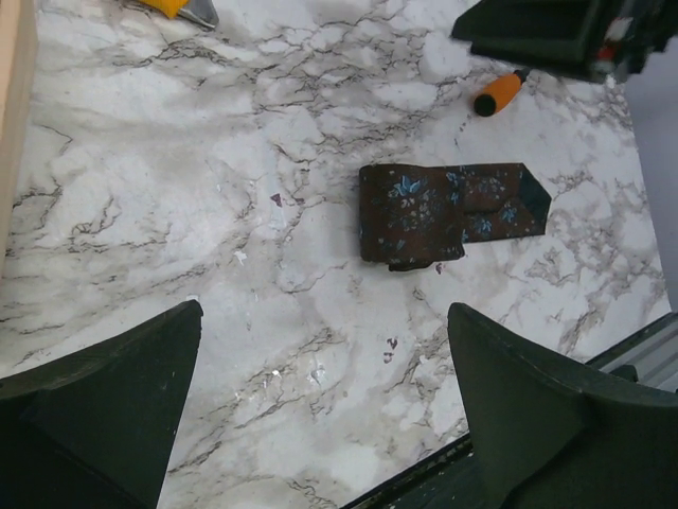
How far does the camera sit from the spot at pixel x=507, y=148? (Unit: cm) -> 42.6
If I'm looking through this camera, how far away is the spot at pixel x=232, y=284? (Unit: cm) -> 25.3
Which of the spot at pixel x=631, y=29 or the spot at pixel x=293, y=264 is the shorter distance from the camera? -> spot at pixel x=631, y=29
